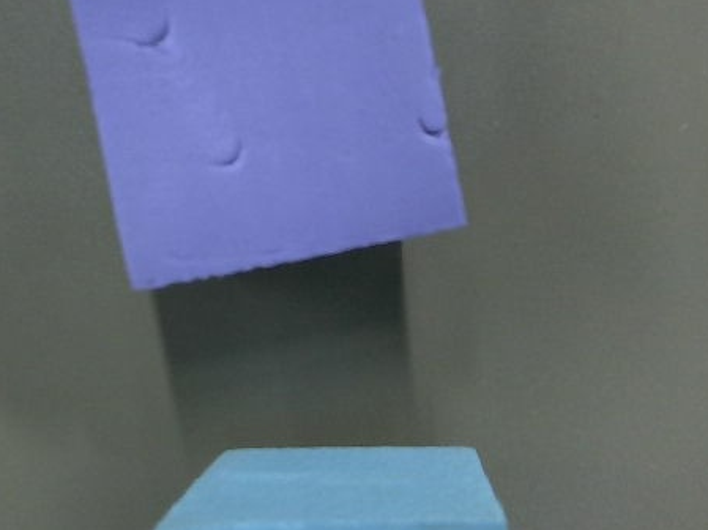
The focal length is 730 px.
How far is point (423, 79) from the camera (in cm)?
12.9
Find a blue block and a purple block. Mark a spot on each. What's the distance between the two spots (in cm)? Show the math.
Blue block: at (330, 527), depth ≈ 11.6 cm
Purple block: at (267, 87), depth ≈ 12.8 cm
Difference in the image plane ≈ 7.3 cm
Depth difference = 12.8 − 11.6 = 1.2 cm
Distance = √(difference in the image plane² + depth difference²) = √(7.3² + 1.2²) = 7.4 cm
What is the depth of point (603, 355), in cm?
19.4
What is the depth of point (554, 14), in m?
0.19
